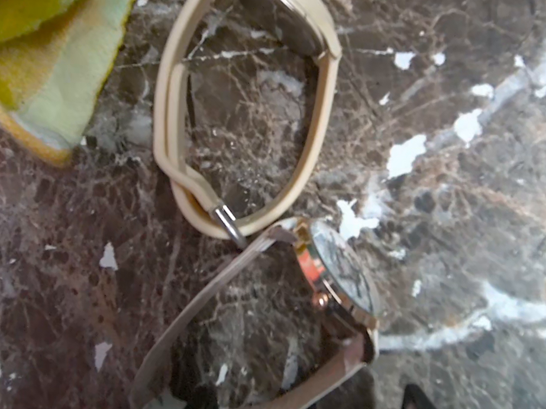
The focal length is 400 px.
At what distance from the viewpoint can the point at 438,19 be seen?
0.385ft

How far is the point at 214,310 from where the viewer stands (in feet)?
0.419

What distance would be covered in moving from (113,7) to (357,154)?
3.77 inches

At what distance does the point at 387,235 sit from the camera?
0.117 metres

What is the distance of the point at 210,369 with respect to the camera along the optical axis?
0.126 m

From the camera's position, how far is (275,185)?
12.6 cm

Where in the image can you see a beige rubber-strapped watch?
(241, 83)

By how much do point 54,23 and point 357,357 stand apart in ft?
0.459

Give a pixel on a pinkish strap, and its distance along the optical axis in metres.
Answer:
(317, 385), 0.113 metres

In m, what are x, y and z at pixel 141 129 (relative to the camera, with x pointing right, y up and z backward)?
(-0.044, 0.024, -0.138)

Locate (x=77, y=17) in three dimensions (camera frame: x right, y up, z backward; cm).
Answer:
(-6.6, 6.0, -13.9)

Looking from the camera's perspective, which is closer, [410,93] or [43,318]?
[410,93]

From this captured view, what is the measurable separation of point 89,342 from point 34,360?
0.020 m

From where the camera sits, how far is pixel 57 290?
0.461 ft

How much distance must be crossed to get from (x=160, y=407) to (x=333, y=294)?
0.068m

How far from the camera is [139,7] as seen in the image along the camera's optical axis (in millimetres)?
141

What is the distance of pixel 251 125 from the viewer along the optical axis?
5.08 inches

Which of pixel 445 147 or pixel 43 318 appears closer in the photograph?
pixel 445 147
